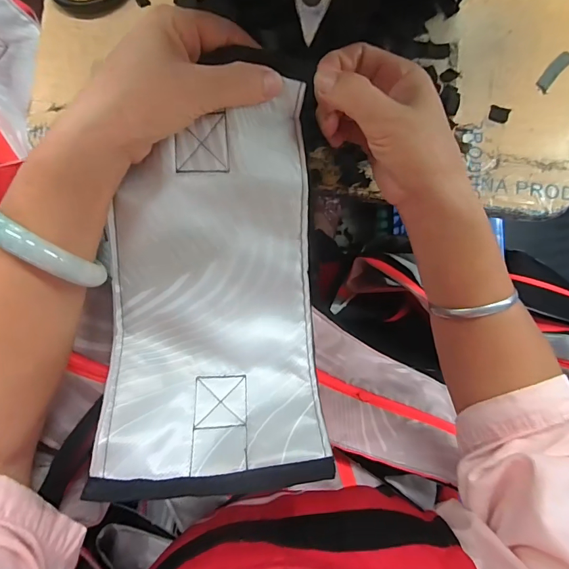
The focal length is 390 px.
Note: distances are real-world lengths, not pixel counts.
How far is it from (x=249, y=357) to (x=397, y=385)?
0.25 metres

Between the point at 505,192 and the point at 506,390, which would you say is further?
the point at 505,192

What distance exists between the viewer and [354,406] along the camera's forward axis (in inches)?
16.69

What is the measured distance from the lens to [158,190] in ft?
0.80

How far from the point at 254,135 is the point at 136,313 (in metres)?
0.14

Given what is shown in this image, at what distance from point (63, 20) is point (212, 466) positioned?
390 millimetres

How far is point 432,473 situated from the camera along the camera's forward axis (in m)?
0.38

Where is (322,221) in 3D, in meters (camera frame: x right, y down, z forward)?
(0.090, -0.148, 0.910)

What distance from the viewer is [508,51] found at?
34.1cm

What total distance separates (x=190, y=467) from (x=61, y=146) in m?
0.19

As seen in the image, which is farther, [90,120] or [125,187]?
[125,187]

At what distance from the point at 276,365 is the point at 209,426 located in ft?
0.19

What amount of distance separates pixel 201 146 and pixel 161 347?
0.444ft

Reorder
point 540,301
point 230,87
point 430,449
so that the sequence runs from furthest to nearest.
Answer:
point 540,301 → point 430,449 → point 230,87

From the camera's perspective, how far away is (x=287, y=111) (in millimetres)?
258

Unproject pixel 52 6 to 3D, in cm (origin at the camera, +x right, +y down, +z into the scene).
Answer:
(-20.4, -24.4, 34.2)

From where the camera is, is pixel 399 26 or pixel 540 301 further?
pixel 540 301

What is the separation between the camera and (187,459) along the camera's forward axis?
228 mm

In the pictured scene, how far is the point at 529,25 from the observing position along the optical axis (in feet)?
1.12

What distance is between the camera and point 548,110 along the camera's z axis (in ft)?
1.12

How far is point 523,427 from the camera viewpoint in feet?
0.90

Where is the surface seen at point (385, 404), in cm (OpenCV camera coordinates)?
(11.2, 13.3, 43.3)

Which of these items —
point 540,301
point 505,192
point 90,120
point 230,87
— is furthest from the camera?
point 540,301
